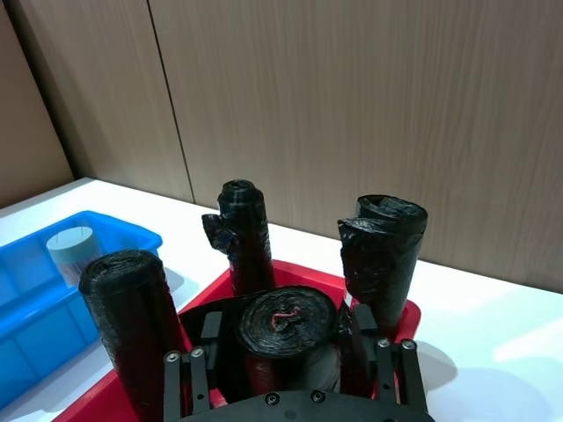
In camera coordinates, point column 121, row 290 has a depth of 0.186m.
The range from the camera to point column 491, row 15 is 0.300m.
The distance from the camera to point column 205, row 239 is 0.543m.
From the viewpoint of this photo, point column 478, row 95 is 0.331m away.
